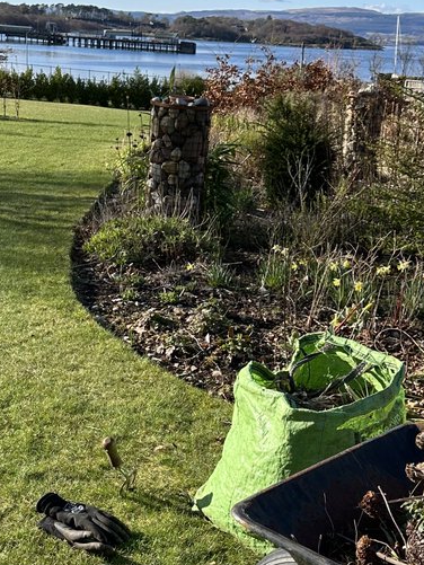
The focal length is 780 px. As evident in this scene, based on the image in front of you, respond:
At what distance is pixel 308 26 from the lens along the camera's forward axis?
17.0 m

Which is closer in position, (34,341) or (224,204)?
(34,341)

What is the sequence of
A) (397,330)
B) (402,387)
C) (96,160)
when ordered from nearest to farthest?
(402,387)
(397,330)
(96,160)

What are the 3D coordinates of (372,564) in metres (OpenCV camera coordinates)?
(0.40, 0.70, 1.91)

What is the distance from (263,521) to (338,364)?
4.99 ft

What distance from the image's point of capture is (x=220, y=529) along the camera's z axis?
3.00 m

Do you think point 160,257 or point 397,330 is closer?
point 397,330

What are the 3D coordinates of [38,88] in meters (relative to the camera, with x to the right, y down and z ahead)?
(-5.05, -5.61, 23.10)

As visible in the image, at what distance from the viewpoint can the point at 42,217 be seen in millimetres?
8157

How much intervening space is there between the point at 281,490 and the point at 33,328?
3.34 meters

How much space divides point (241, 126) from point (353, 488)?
907cm

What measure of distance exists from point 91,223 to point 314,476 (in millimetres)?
5844

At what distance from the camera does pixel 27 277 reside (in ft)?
19.9

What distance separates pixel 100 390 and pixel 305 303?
1885 millimetres

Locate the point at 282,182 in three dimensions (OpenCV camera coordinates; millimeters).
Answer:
(721, -1014, 8080)

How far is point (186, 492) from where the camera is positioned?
3.30 metres

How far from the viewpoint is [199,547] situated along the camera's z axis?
2923 millimetres

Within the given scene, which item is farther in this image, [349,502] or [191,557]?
[191,557]

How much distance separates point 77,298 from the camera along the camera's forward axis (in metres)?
5.71

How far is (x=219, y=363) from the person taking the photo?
4.69 m

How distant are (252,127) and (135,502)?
7301 mm

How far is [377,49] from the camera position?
1255 cm

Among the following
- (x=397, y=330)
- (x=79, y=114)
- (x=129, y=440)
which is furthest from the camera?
(x=79, y=114)
